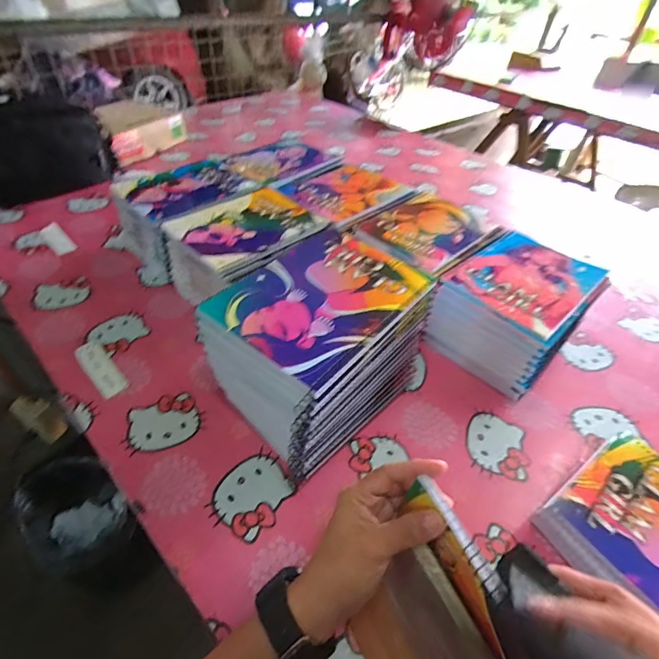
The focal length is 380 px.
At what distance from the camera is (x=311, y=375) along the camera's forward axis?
0.30m

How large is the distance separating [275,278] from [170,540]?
277mm

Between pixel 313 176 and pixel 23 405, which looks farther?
pixel 23 405

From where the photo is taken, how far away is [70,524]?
973 mm

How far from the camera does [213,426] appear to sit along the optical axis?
459 mm

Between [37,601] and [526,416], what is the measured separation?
153.7cm

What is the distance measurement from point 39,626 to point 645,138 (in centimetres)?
289.9

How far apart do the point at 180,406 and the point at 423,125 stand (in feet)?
8.70

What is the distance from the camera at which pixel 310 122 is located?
52.38 inches

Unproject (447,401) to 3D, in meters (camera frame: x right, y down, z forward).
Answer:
(0.156, 0.096, 0.502)

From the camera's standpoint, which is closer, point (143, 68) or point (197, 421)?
point (197, 421)

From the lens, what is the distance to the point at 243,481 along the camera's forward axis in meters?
0.41

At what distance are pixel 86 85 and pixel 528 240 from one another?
1.57 metres

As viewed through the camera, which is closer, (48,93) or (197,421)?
(197,421)

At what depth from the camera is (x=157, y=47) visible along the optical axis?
1361 mm

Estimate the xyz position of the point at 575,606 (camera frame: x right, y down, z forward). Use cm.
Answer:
(12.6, 14.2, 19.5)

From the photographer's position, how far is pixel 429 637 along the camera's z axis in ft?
1.04

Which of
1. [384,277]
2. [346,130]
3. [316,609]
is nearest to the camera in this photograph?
[316,609]

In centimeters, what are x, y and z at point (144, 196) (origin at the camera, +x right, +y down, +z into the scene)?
(-29.9, -21.5, 61.4)

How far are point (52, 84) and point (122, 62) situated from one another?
0.24m

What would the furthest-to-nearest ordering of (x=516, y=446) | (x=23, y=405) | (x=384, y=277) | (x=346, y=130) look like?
1. (x=346, y=130)
2. (x=23, y=405)
3. (x=516, y=446)
4. (x=384, y=277)

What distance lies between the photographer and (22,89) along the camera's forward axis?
40.80 inches

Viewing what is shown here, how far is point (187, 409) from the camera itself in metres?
0.47
